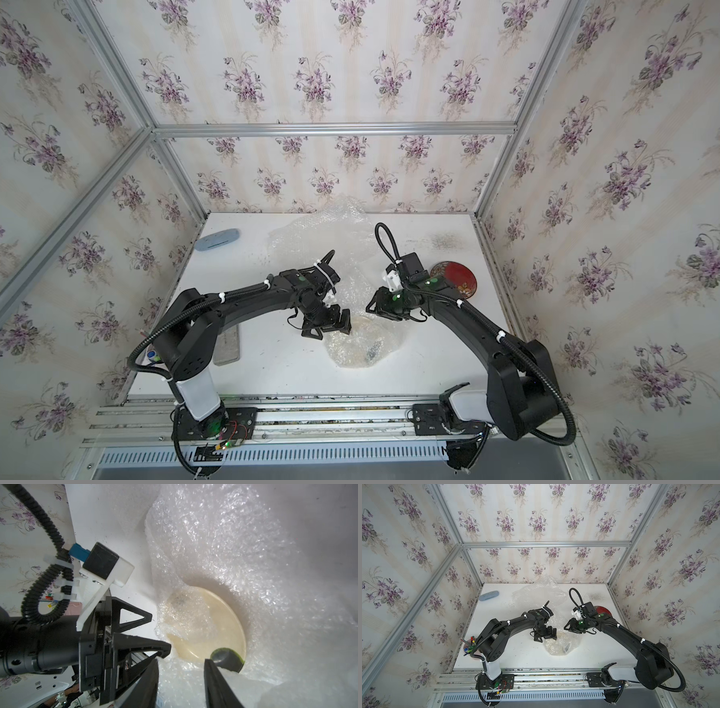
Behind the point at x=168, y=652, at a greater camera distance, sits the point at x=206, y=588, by 2.8 cm.
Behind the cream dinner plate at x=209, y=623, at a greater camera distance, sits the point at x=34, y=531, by 27.7 cm.
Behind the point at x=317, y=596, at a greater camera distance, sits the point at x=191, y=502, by 5.7 cm.
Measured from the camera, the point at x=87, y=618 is 14.1 cm away.
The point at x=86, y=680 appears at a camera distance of 12.9 cm.
